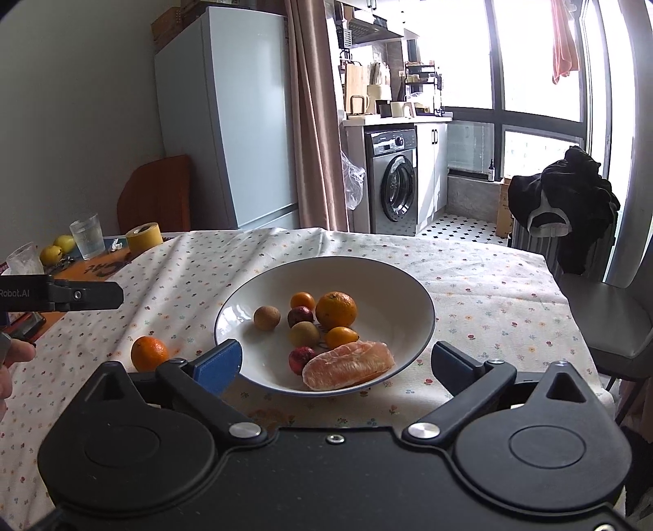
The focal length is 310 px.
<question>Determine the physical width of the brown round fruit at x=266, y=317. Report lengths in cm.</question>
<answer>Around 2.8 cm across.</answer>
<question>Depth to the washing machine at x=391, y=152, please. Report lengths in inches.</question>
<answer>That's 68.4 in.</answer>
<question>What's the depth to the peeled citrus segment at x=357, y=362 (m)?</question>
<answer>Estimated at 0.235 m.</answer>
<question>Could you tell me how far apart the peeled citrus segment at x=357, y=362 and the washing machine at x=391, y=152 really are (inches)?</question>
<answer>67.9 in or so.</answer>
